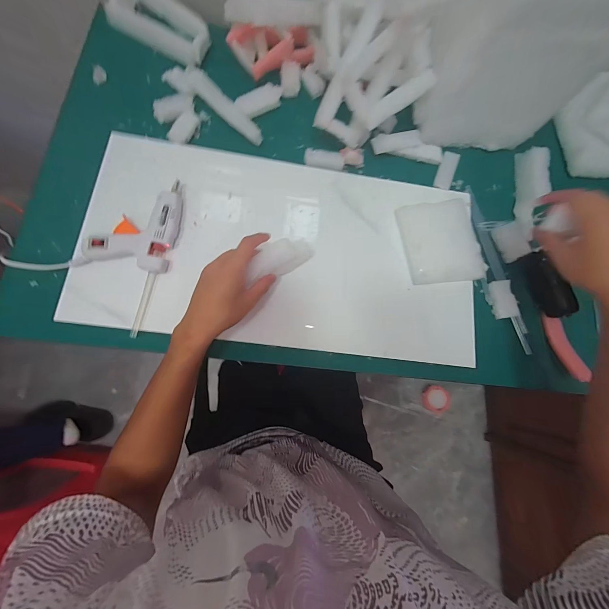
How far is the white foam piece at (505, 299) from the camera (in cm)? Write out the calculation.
Edge pixels: (495, 280), (508, 318)
Actual size ≈ 6.4 cm
Apparent size = √((508 − 495)² + (318 − 280)²) = 40 px
Focal length ≈ 280 px
Distance from the camera = focal length × actual size / apparent size = 280 × 6.4 / 40 = 44.8 cm
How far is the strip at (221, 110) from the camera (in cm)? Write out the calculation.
Edge pixels: (187, 71), (260, 143)
Actual size ≈ 17.2 cm
Apparent size = √((260 − 187)² + (143 − 71)²) = 103 px
Distance from the camera = focal length × actual size / apparent size = 280 × 17.2 / 103 = 46.8 cm
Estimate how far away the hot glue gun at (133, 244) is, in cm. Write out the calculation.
Edge pixels: (70, 265), (182, 194)
Actual size ≈ 18.7 cm
Apparent size = √((182 − 70)² + (265 − 194)²) = 133 px
Distance from the camera = focal length × actual size / apparent size = 280 × 18.7 / 133 = 39.4 cm
